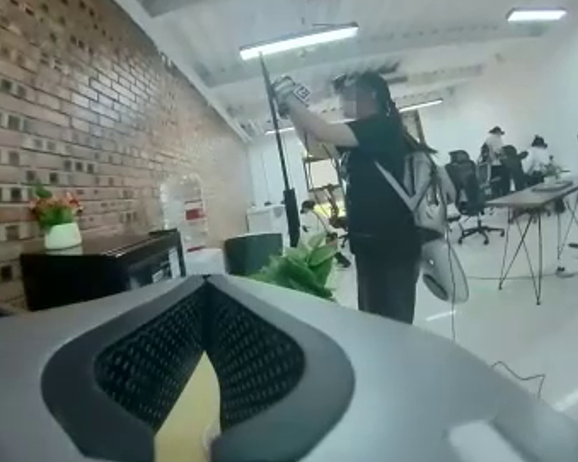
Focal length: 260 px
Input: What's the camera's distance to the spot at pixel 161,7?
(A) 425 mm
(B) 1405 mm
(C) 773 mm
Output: (B) 1405 mm
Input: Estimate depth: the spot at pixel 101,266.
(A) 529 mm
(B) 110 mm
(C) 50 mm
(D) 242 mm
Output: (A) 529 mm
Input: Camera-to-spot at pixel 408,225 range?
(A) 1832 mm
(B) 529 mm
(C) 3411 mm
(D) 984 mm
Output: (D) 984 mm
